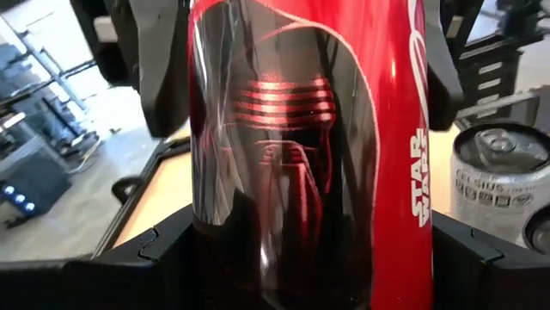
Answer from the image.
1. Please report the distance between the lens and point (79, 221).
289.8 cm, roughly.
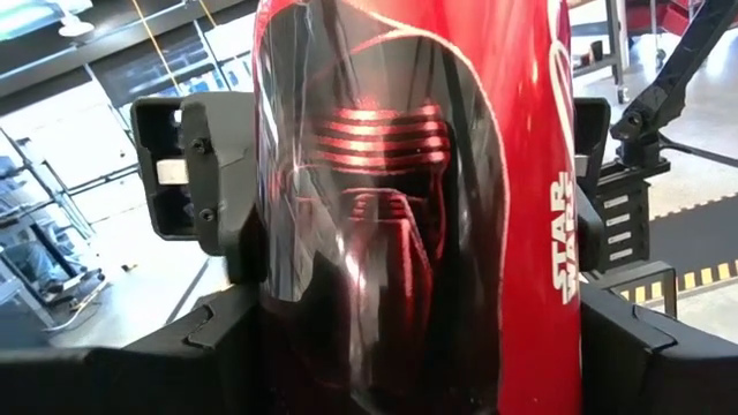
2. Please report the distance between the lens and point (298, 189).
7.1 cm, roughly.
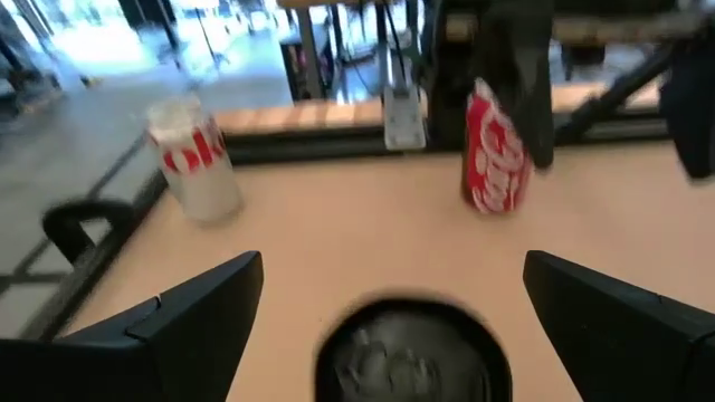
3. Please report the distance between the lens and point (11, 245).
193.0 cm, roughly.
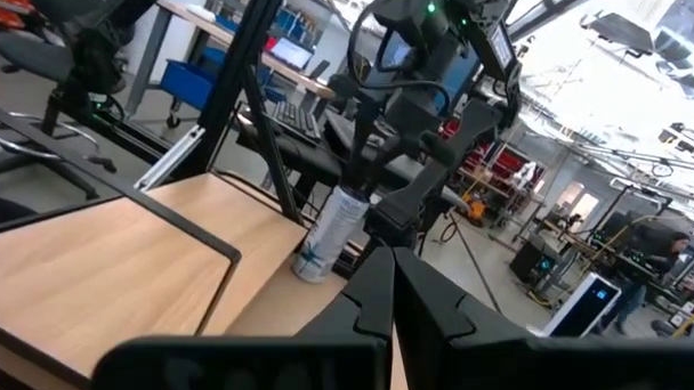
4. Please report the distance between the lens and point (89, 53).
64.8 cm, roughly.
